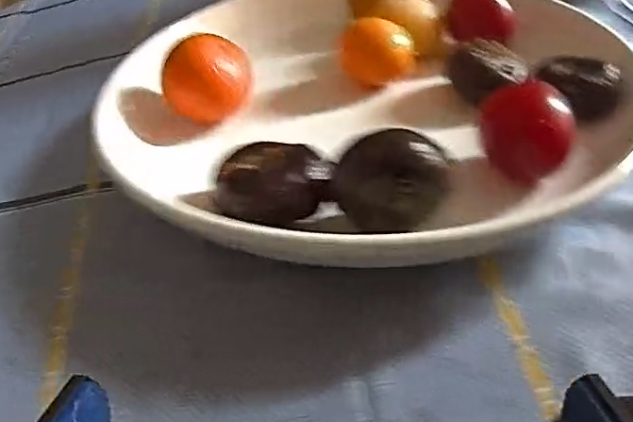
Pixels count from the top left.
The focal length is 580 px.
**Which direction, as seen by the camera, would carry the small orange fruit at pixel (208, 73) toward the dark brown fruit at pixel (481, 64) rather than away from it: right or left?**
right

**If you guide a person sharing the camera's view toward the white plate at pixel (161, 159) by clock directions, with 12 straight ahead, is it closer to 9 o'clock or 3 o'clock?**
9 o'clock

**A guess about which side of the dark brown fruit at pixel (481, 64) the small orange fruit at pixel (208, 73) is on turned out correct. Which side was guessed, right or left?**
left

